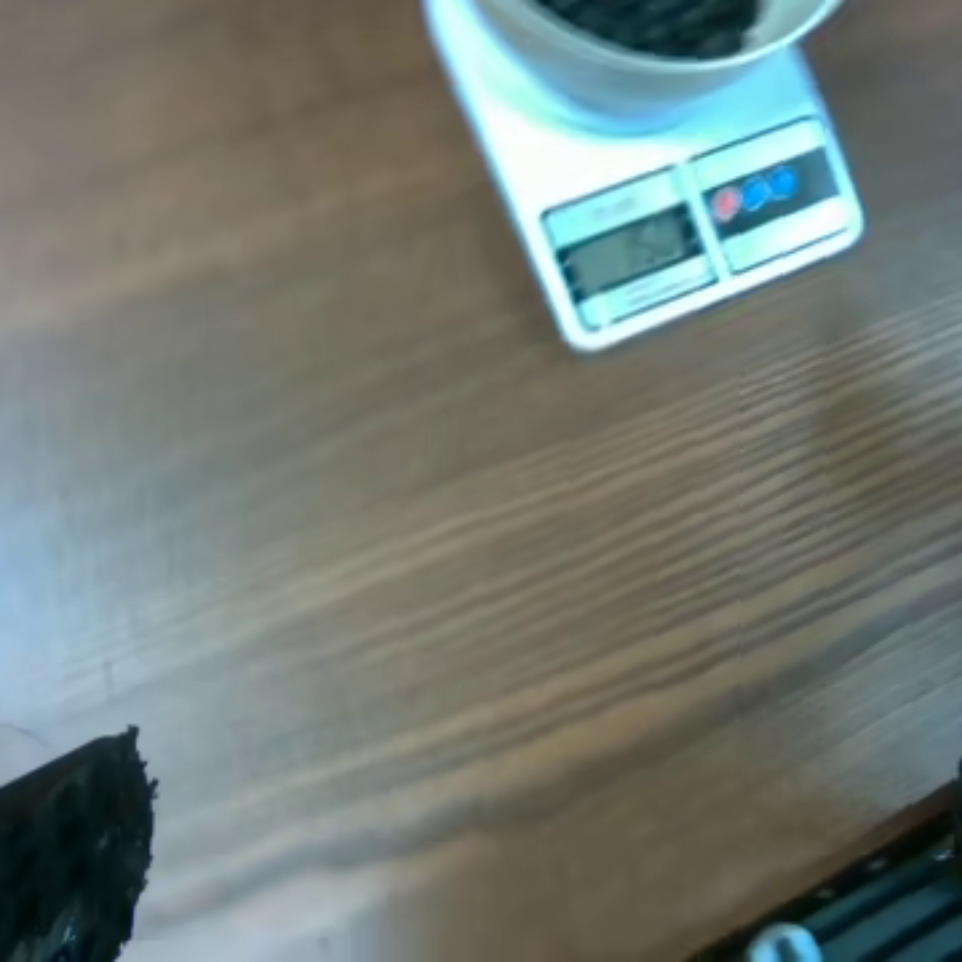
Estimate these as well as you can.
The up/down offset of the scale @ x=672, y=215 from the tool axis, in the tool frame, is 1.0 cm up.
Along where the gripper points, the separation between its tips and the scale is 32.1 cm.
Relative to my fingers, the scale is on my right.
